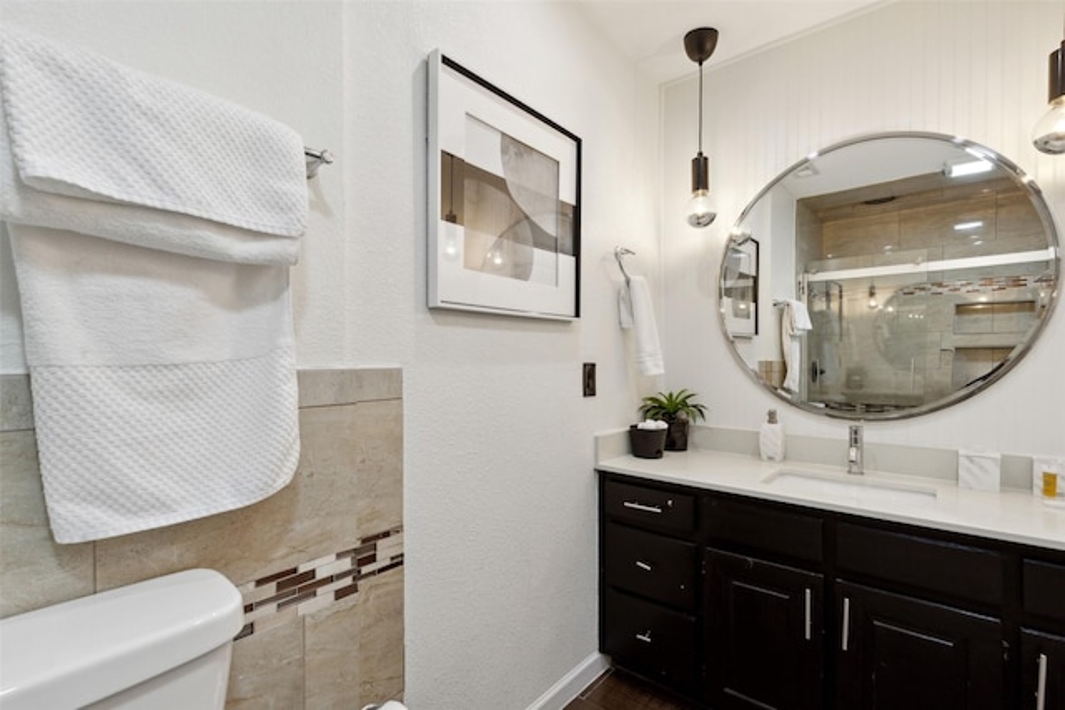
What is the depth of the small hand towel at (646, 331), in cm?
187.2
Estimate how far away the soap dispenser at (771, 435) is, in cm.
189.6
